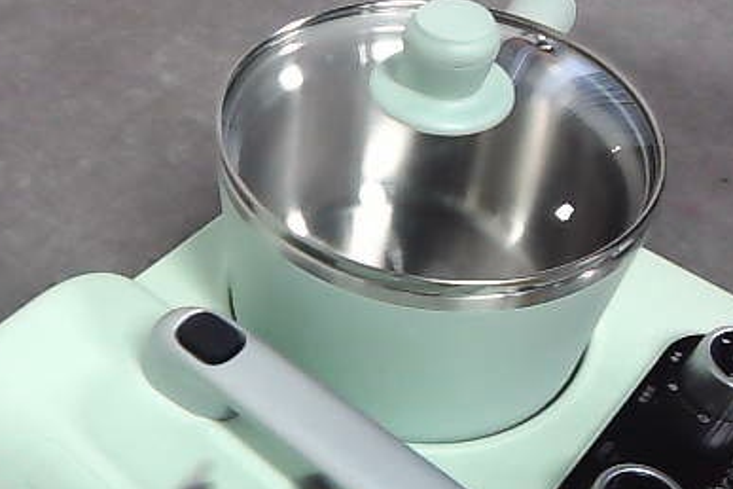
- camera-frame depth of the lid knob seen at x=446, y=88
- 28.3 centimeters
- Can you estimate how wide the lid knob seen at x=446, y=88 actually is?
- 4.4 centimeters
